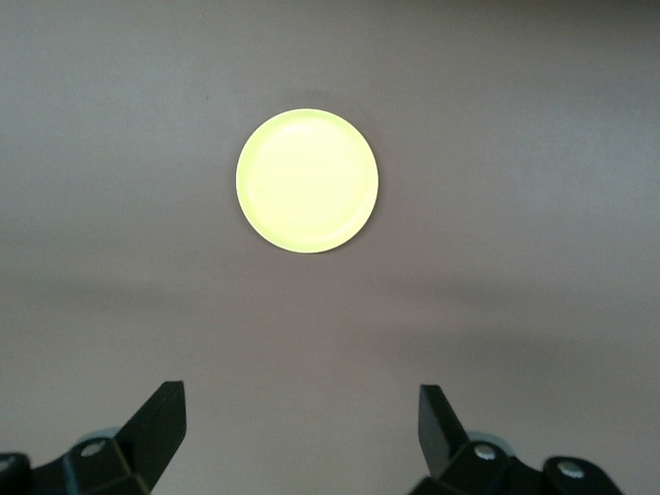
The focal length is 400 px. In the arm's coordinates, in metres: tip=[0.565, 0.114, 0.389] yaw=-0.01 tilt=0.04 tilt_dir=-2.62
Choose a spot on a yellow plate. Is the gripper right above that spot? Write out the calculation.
Yellow plate: at (305, 172)
Where the gripper would land: (332, 253)
Offset right in the picture: about -0.034 m
Offset up in the picture: about 0.109 m
Picture right, in the arm's axes = (cos(yaw), sin(yaw)) = (cos(-0.01), sin(-0.01)) = (1.000, -0.010)
Picture up, in the arm's axes = (-sin(yaw), cos(yaw)) = (0.010, 1.000)
Move = offset right * picture right + offset up * picture up = -0.034 * (1.000, -0.010) + 0.109 * (0.010, 1.000) = (-0.033, 0.109) m
New position = tip + move = (0.565, 0.114) + (-0.033, 0.109) = (0.532, 0.223) m
Length of the move = sqrt((-0.033)^2 + 0.109^2) = 0.114 m
Lined up (within 0.02 m)? 0.114 >= 0.02, so no
